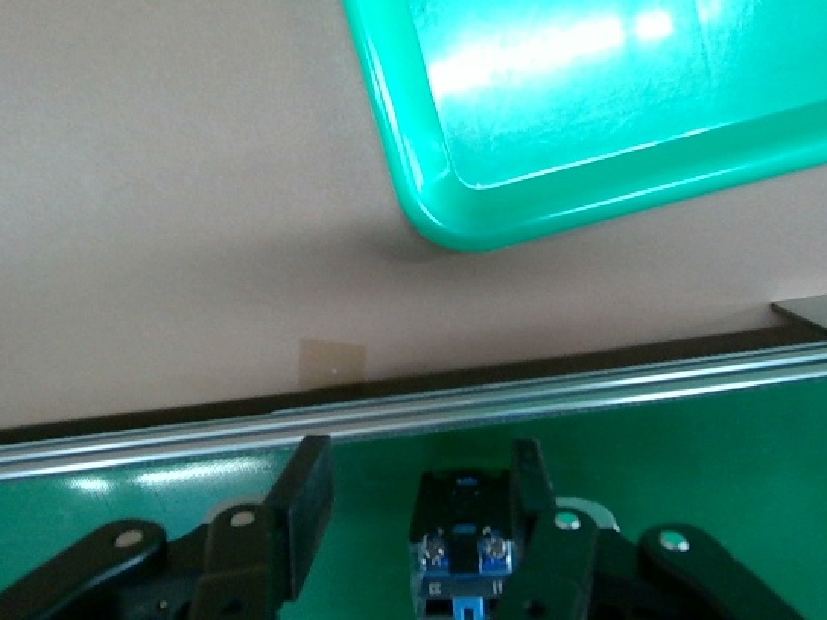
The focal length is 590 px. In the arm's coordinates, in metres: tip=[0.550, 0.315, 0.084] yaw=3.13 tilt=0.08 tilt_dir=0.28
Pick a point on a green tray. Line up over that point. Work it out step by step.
Green tray: pixel (586, 56)
Spot straight below the gripper: (433, 437)
Error right in the image ≈ 0.056 m
Error up in the image ≈ 0.127 m
Image right, in the arm's axes = (cos(yaw), sin(yaw)) = (cos(3.13), sin(3.13)) = (-1.000, 0.012)
Image up, in the arm's axes = (-sin(yaw), cos(yaw)) = (-0.012, -1.000)
Move = error right × image right + error up × image up = 0.056 × (-1.000, 0.012) + 0.127 × (-0.012, -1.000) = (-0.058, -0.126) m
Goal = tip + move = (0.550, 0.315) + (-0.058, -0.126) = (0.492, 0.189) m
Length of the move = √((-0.058)² + (-0.126)²) = 0.139 m
Already lined up (within 0.02 m)? 0.139 ≥ 0.02, so no
